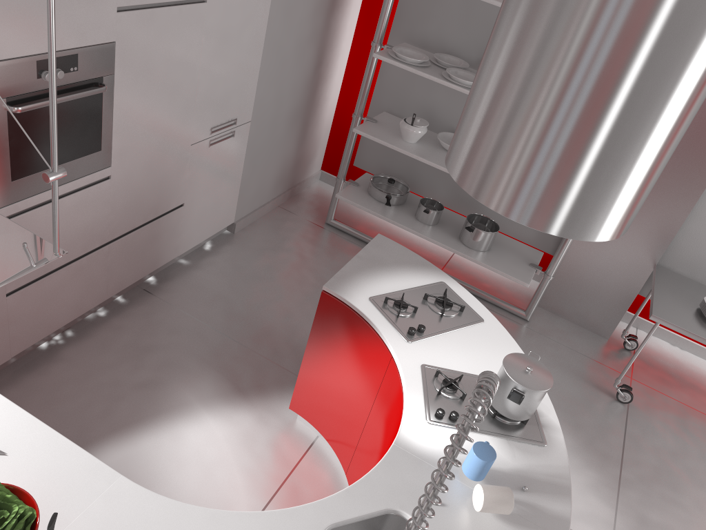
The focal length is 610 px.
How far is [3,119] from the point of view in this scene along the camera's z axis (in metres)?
2.28

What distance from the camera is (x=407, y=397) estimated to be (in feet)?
7.26

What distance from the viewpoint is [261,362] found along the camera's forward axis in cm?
341

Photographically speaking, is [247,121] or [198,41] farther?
[247,121]

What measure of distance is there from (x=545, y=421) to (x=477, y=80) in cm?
127

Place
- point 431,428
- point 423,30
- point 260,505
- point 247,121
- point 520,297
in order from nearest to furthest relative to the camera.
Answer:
point 431,428 < point 260,505 < point 247,121 < point 423,30 < point 520,297

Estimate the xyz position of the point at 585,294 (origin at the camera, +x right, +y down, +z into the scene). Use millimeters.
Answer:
(1678, 211, 4410)

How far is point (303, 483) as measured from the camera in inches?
112

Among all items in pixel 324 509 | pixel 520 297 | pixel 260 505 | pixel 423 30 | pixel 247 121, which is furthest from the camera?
pixel 520 297

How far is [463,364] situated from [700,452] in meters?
2.24

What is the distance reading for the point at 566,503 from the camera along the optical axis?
2.00m

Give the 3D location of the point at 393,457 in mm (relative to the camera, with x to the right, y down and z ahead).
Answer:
(130, 621, 1970)

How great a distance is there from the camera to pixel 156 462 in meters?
2.74

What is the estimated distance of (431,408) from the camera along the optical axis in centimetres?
219

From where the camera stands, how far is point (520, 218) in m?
1.81

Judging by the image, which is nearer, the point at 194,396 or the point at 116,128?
the point at 116,128

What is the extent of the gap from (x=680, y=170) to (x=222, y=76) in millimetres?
2833

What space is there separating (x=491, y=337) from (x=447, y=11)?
247 cm

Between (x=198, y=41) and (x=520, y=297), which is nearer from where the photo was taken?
(x=198, y=41)

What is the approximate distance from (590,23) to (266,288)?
9.20 feet

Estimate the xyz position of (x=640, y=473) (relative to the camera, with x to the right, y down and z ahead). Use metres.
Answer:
(1.62, 1.18, 3.45)

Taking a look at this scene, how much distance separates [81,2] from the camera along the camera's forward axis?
2.35 m

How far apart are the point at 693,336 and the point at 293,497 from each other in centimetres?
243
